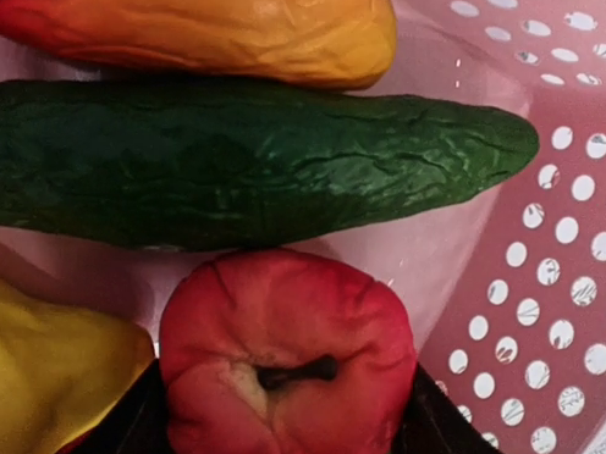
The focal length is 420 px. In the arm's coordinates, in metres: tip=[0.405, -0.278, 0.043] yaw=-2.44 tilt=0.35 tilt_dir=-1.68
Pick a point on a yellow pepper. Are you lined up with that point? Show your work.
Yellow pepper: pixel (5, 370)
Going straight down, the gripper lands at: (283, 379)
Offset right in the picture ≈ -0.063 m
Offset up in the picture ≈ 0.014 m
Picture right, in the arm's axes = (cos(yaw), sin(yaw)) = (cos(-2.44), sin(-2.44)) = (-0.764, -0.645)
Picture up, in the arm's axes = (-sin(yaw), cos(yaw)) = (0.645, -0.764)
Move = offset right · picture right + offset up · picture up = -0.063 · (-0.764, -0.645) + 0.014 · (0.645, -0.764) = (0.057, 0.030) m
Goal = tip + move = (0.405, -0.278) + (0.057, 0.030) = (0.462, -0.248) m
Distance to move = √(0.057² + 0.030²) = 0.064 m
Lined up (within 0.02 m)? 0.064 ≥ 0.02, so no
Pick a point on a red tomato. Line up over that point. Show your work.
Red tomato: pixel (286, 358)
Going straight down, the gripper lands at: (283, 379)
Offset right in the picture ≈ -0.003 m
Offset up in the picture ≈ 0.018 m
Picture right, in the arm's axes = (cos(yaw), sin(yaw)) = (cos(-2.44), sin(-2.44)) = (-0.764, -0.645)
Picture up, in the arm's axes = (-sin(yaw), cos(yaw)) = (0.645, -0.764)
Move = offset right · picture right + offset up · picture up = -0.003 · (-0.764, -0.645) + 0.018 · (0.645, -0.764) = (0.014, -0.012) m
Goal = tip + move = (0.405, -0.278) + (0.014, -0.012) = (0.419, -0.290) m
Distance to move = √(0.014² + (-0.012)²) = 0.018 m
Lined up before moving (within 0.02 m)? 0.018 < 0.02, so yes
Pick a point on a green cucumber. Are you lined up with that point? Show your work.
Green cucumber: pixel (213, 162)
Going straight down, the gripper lands at: (283, 379)
Offset right in the picture ≈ -0.013 m
Offset up in the picture ≈ 0.056 m
Picture right, in the arm's axes = (cos(yaw), sin(yaw)) = (cos(-2.44), sin(-2.44)) = (-0.764, -0.645)
Picture up, in the arm's axes = (-sin(yaw), cos(yaw)) = (0.645, -0.764)
Move = offset right · picture right + offset up · picture up = -0.013 · (-0.764, -0.645) + 0.056 · (0.645, -0.764) = (0.046, -0.034) m
Goal = tip + move = (0.405, -0.278) + (0.046, -0.034) = (0.451, -0.312) m
Distance to move = √(0.046² + (-0.034)²) = 0.057 m
Lined up (within 0.02 m)? 0.057 ≥ 0.02, so no
